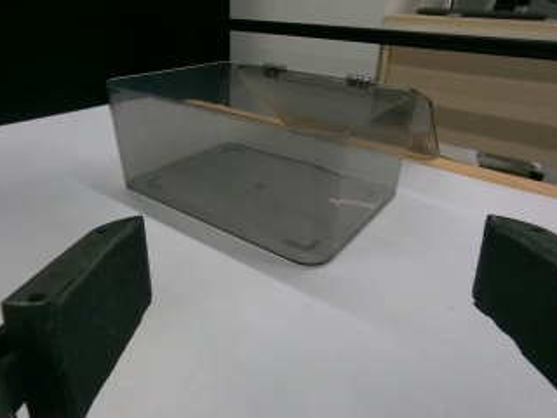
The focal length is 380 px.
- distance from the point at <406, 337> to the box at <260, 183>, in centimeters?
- About 13.2cm
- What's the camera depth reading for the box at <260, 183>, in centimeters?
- About 25.9cm
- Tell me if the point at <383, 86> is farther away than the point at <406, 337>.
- Yep
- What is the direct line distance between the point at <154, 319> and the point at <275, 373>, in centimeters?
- About 8.0cm
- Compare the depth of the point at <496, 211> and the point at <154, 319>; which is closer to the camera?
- The point at <154, 319>
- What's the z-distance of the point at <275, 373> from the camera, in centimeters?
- About 19.2cm
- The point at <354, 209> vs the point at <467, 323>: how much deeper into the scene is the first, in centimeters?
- About 5.2cm
